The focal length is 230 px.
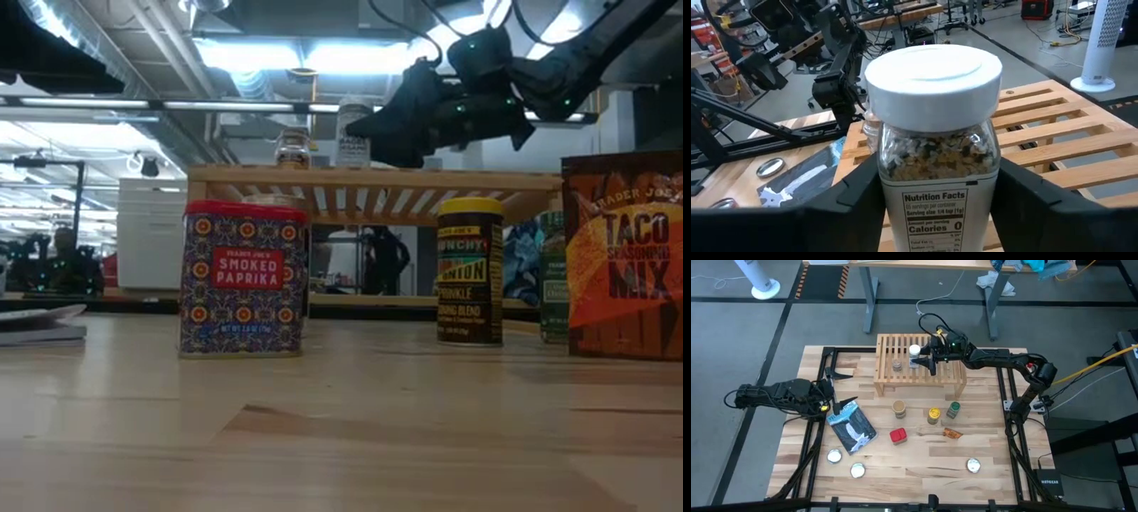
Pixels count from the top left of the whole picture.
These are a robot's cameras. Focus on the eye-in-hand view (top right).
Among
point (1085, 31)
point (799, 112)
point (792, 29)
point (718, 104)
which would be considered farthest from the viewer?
point (1085, 31)

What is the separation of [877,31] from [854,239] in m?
2.121

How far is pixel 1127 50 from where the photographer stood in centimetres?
216.6

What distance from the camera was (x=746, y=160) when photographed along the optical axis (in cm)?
58.9

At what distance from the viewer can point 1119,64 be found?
199.8 centimetres

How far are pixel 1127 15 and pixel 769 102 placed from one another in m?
4.031

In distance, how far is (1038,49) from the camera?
2682 mm

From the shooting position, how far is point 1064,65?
2224 millimetres

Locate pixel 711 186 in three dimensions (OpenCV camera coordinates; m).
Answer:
(-0.470, 0.140, 0.525)

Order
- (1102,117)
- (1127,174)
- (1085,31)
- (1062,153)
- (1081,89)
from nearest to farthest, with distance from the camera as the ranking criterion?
(1127,174), (1062,153), (1102,117), (1081,89), (1085,31)

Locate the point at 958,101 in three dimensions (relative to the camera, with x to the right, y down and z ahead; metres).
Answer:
(0.012, -0.007, 0.063)

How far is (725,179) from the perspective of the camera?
53.2 centimetres

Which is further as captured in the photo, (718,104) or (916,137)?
(718,104)

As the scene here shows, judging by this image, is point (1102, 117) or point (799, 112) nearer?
point (1102, 117)

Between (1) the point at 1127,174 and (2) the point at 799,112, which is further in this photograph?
(2) the point at 799,112

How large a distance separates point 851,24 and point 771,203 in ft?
1.153

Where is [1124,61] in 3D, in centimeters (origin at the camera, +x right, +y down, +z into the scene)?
(186.6, -56.0, 199.9)

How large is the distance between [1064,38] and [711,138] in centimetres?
346.1

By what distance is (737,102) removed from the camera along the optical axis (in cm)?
315.2

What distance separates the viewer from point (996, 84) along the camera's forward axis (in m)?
0.068

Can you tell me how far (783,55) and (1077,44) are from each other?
312.0 cm

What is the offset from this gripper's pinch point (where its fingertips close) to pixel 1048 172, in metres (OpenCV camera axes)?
(0.083, 0.014, 0.048)

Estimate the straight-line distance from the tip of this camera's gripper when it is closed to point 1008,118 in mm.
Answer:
143

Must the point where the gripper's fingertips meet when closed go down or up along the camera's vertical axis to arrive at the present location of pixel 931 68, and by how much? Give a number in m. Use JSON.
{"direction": "up", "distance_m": 0.037}

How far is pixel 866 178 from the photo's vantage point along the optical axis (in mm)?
76

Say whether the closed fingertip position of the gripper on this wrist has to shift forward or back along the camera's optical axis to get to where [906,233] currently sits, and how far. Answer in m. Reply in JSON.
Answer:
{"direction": "back", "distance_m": 0.018}

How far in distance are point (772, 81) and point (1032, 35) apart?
355.8cm
